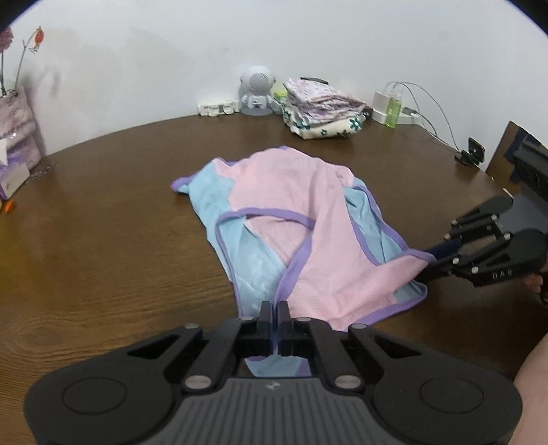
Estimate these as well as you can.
> Depth check: is point <233, 177> in front of point <138, 352> from the camera's point of view?
Nope
> At what distance from the camera does point <440, 207> appear in cm?
Around 35.6 cm
> what is distance of point <373, 148> to the camera
Use cm.
Around 48.6 cm
> Say how far point <119, 182> is from point <328, 271>. Use cm.
Around 35.7 cm
> Camera-to-point <285, 241> range in cm?
Around 27.5 cm
> Which is nearest the camera out of point <119, 182> and point <328, 271>?
Point <328, 271>
> What's the distance between point <285, 241> and point <373, 148> in cm?
Around 35.7 cm
> Can you estimate how far point <138, 352> is from point <233, 177> in cm?
Around 28.1 cm
